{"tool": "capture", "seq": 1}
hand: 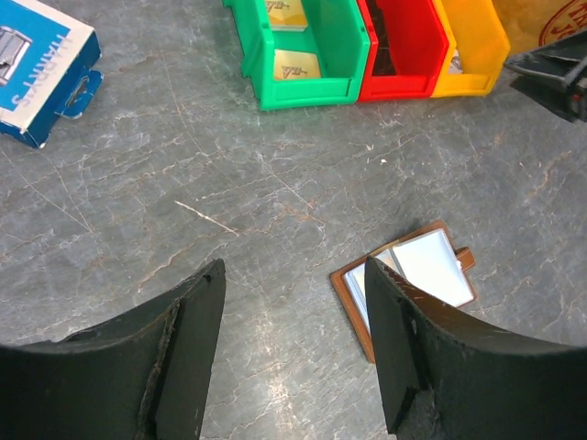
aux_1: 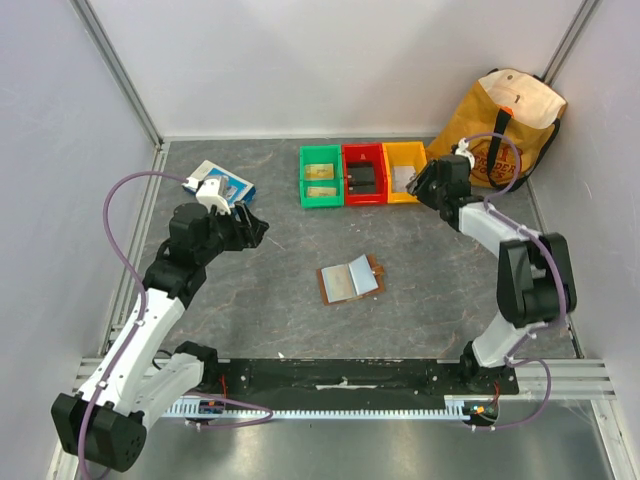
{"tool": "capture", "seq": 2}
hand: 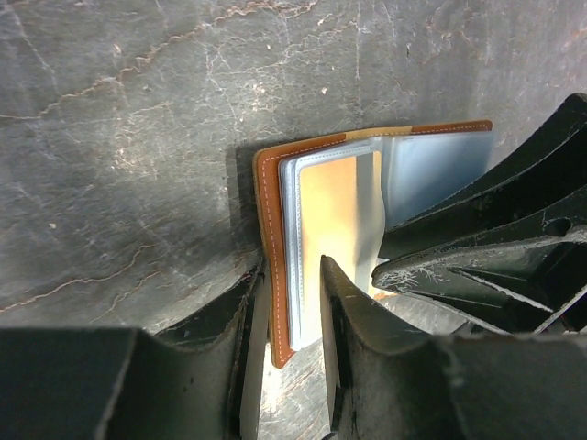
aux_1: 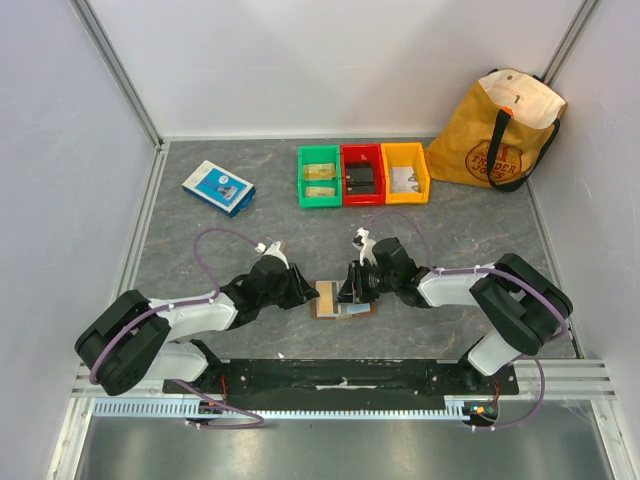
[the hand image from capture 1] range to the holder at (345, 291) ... 381 millimetres
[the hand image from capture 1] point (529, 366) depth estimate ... 46 millimetres
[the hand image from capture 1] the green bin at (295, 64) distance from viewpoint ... 425 millimetres
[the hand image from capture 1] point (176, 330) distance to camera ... 88 millimetres
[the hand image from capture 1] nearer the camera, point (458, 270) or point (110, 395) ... Point (110, 395)
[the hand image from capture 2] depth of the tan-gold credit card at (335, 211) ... 163 millimetres
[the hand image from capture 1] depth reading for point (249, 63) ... 373 millimetres
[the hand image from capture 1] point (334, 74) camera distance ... 426 millimetres
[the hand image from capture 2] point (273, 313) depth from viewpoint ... 163 millimetres
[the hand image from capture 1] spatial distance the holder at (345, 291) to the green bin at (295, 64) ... 270 millimetres
